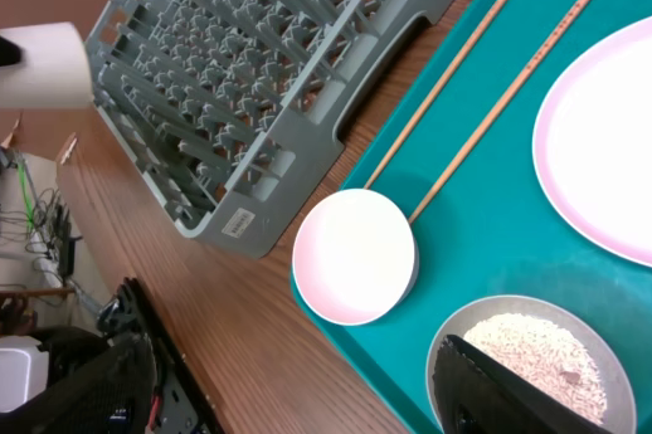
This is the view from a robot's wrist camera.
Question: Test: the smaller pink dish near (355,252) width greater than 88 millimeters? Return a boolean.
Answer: True

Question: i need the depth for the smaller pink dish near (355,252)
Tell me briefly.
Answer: About 392 millimeters.

